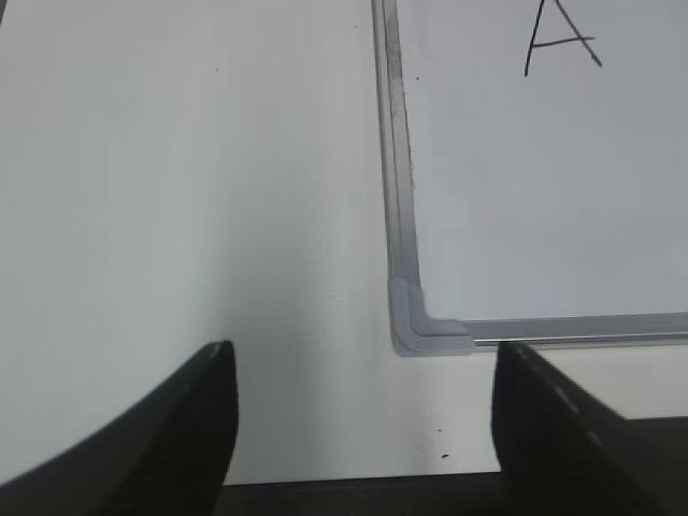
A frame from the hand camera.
Could you work out the distance between point x=268, y=475 and the white bench at pixel x=194, y=194? Answer in cm.
They're about 19.2 cm apart.
From this vantage point, how far off is point x=268, y=475? Answer in cm.
30.4 cm or so.
From this vantage point, how far off is the white bench at pixel x=194, y=194? Answer in cm.
The camera is 37.5 cm from the white bench at pixel x=194, y=194.
